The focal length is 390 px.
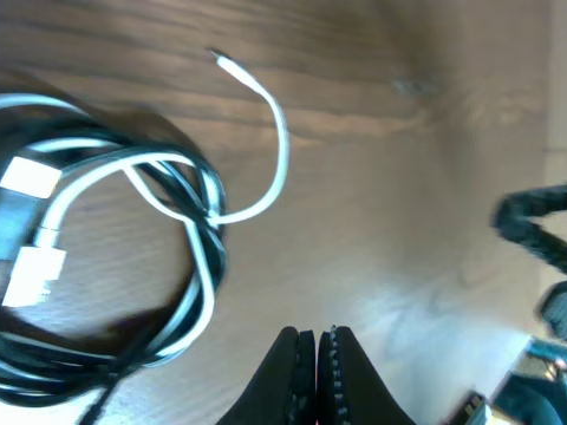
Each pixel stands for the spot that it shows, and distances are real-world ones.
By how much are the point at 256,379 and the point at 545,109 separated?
0.813 m

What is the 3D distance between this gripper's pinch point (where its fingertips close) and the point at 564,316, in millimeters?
79

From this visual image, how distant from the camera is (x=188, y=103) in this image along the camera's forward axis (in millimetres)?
213

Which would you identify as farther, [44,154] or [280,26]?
[280,26]

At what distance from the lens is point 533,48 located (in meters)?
0.603

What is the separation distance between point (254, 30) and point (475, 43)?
34.4 cm

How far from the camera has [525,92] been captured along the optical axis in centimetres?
58.9

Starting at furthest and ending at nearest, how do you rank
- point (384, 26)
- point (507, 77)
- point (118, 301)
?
point (507, 77) > point (384, 26) > point (118, 301)

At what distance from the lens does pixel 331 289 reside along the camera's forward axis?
0.307 m

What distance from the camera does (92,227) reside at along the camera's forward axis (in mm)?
188

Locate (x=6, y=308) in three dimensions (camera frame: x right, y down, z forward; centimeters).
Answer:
(-11.4, 4.0, 16.9)

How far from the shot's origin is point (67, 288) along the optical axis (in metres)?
0.183

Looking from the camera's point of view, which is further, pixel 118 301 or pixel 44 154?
pixel 118 301

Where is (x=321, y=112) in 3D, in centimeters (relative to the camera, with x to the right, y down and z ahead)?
(2.9, -7.4, 28.2)

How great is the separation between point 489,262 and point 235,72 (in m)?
0.489

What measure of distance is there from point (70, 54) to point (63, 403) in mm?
154

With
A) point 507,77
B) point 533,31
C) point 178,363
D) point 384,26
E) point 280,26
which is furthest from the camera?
point 533,31

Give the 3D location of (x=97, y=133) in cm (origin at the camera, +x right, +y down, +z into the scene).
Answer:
(-8.0, -3.4, 17.3)

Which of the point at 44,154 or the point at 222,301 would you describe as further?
the point at 222,301

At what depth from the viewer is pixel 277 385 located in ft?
0.219

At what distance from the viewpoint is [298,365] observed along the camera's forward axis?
3.02 inches

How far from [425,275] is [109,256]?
33.0 centimetres

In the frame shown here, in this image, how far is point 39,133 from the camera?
16.3 cm

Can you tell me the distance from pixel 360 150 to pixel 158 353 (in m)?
0.211

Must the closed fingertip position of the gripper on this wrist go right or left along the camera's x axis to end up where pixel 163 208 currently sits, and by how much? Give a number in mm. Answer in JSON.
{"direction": "left", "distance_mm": 71}

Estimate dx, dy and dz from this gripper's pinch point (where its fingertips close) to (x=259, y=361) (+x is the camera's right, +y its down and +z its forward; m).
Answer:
(-0.024, 0.068, 0.168)

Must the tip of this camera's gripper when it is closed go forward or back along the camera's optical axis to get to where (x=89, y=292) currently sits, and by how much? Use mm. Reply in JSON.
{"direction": "forward", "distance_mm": 94}
